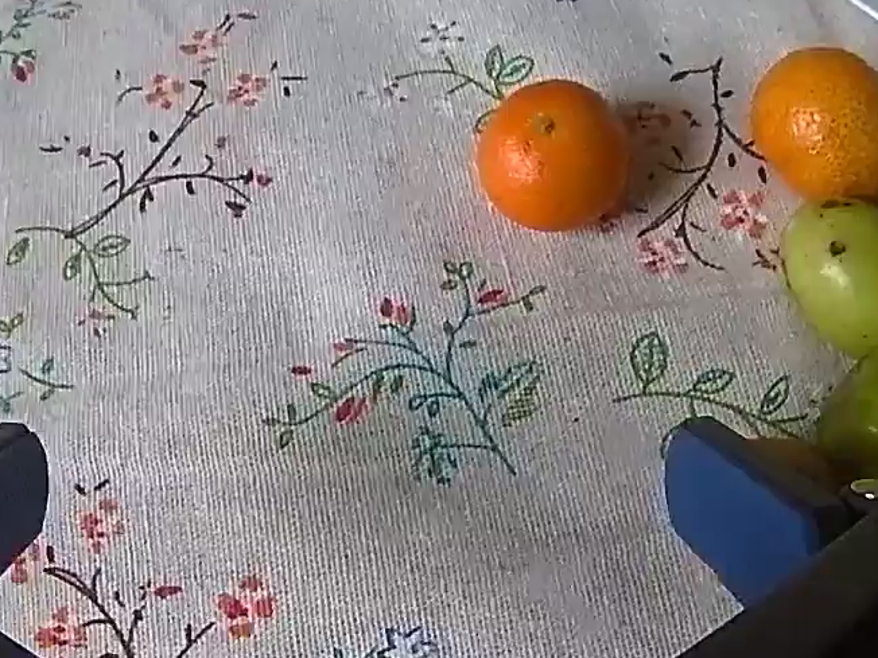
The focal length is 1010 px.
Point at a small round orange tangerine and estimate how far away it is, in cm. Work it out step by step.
Location: (555, 139)
Edge pixels: (476, 163), (627, 147)
Span in the image = √((627 - 476)² + (163 - 147)²) = 152 px
Real span ≈ 3.0 cm
Depth = focal length × real span / span in the image = 1010 × 3.0 / 152 = 19.9 cm
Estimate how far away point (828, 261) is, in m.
0.166
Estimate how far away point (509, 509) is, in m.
0.172
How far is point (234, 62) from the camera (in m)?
0.236
